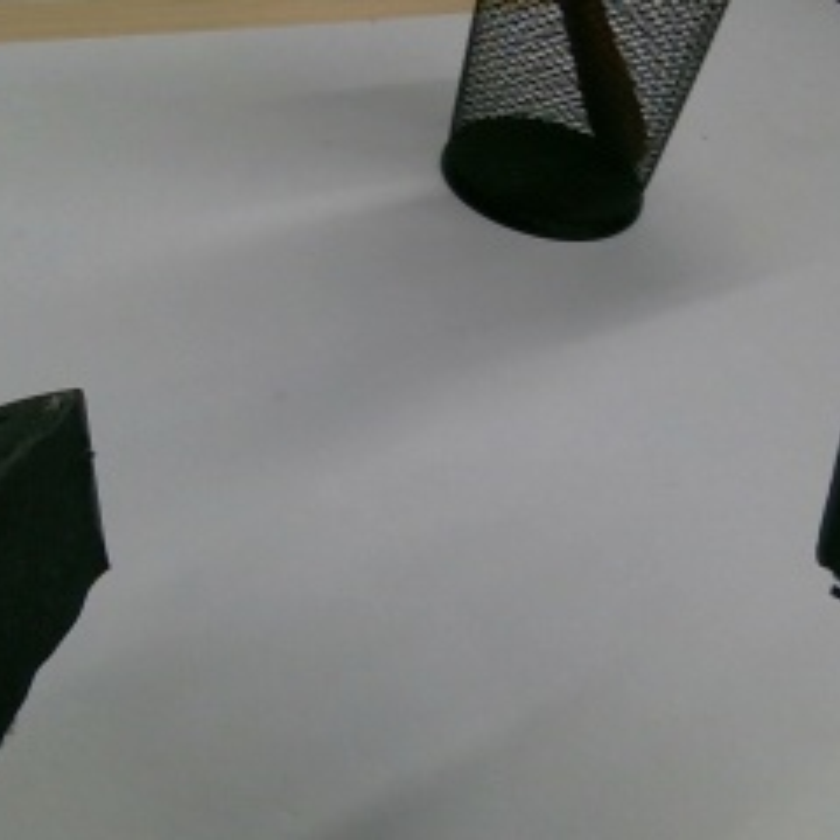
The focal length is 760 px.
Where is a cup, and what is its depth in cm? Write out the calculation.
Location: (547, 106)
Edges: (458, 81), (674, 127)
Apparent span = sqrt((674 - 458)^2 + (127 - 81)^2) = 221 px
Actual span ≈ 7.8 cm
Distance = focal length * actual span / apparent span = 760 * 7.8 / 221 = 26.8 cm
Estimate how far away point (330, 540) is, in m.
0.18
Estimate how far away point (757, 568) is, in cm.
19.7
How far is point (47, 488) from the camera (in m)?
0.08
